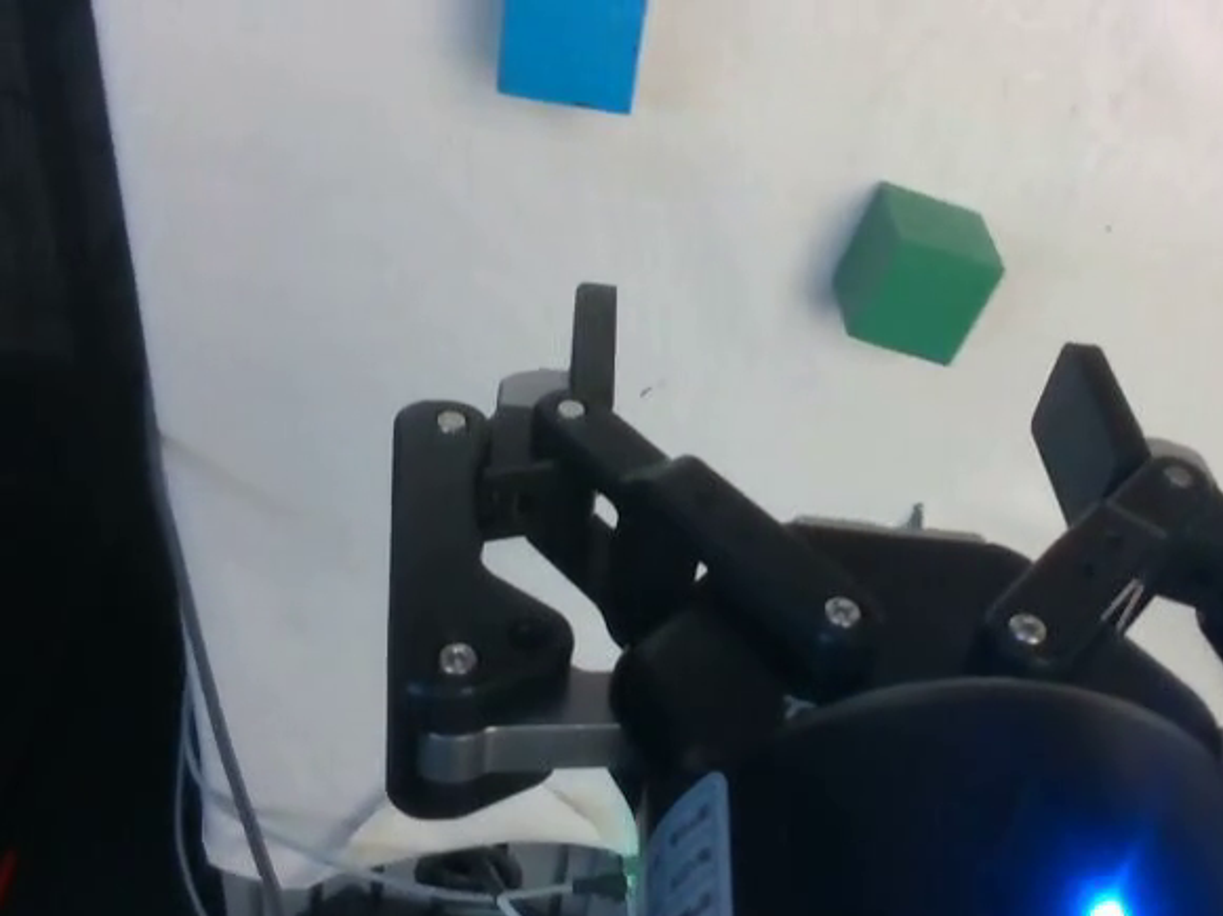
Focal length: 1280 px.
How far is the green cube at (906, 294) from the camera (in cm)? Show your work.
Physical size: about 6.9 cm
Opposite edges: (881, 346), (951, 202)
Size in pixels = sqrt((951 - 881)^2 + (346 - 202)^2) = 160 px
Depth = focal length * physical size / size in pixels = 1280 * 6.9 / 160 = 55.2 cm
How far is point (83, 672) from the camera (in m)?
1.180
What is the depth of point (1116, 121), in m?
0.534
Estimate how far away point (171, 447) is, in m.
0.628
